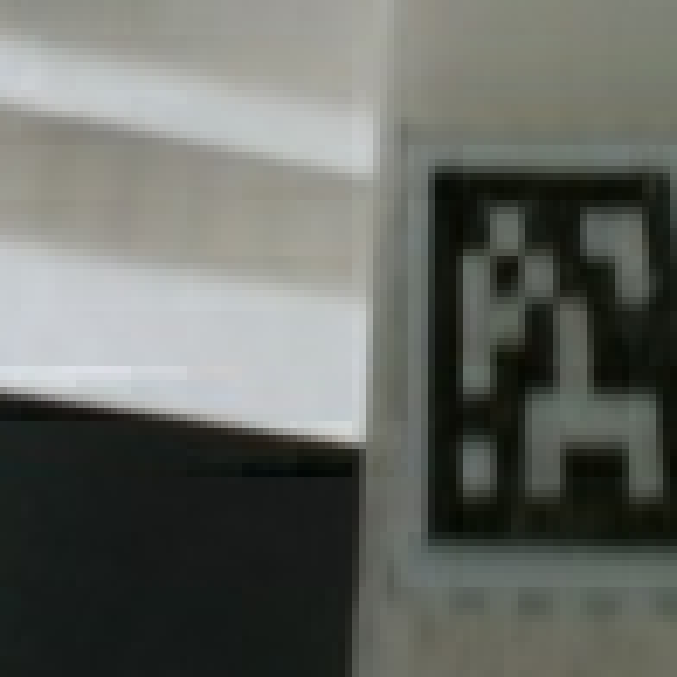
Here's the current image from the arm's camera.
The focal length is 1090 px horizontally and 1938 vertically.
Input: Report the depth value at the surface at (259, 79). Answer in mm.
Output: 137 mm
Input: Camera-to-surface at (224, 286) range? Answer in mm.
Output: 156 mm
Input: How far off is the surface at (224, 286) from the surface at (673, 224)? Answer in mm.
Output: 83 mm
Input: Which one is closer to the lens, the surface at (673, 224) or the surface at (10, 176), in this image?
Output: the surface at (673, 224)
